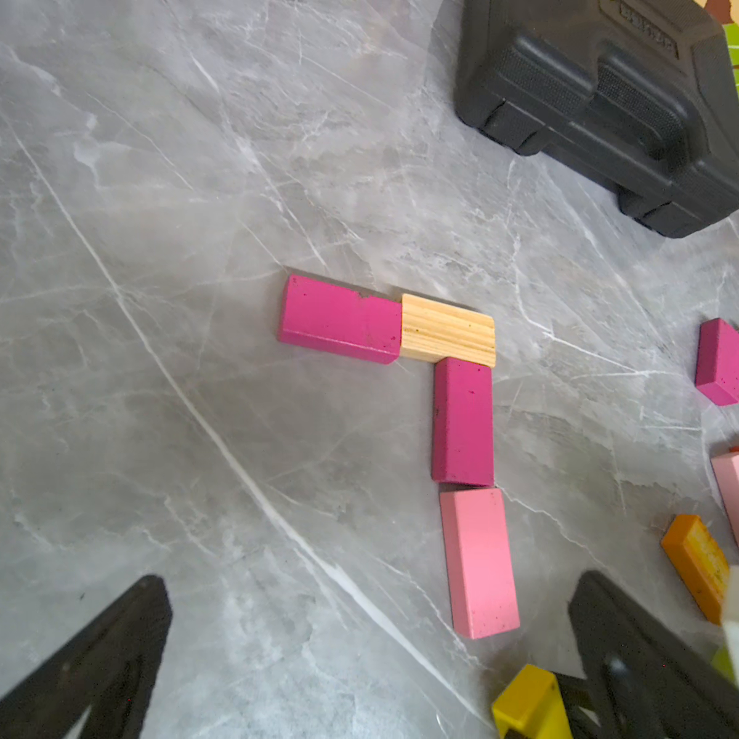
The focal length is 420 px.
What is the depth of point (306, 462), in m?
0.19
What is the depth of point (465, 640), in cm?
20.0
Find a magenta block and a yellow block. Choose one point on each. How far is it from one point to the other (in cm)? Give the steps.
Magenta block: at (461, 419), depth ≈ 21.4 cm
Yellow block: at (528, 701), depth ≈ 18.2 cm
Difference across the image ≈ 11.4 cm
Depth difference = 21.4 − 18.2 = 3.2 cm
Total distance = √(difference across the image² + depth difference²) = √(11.4² + 3.2²) = 11.8 cm
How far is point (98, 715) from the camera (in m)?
0.08
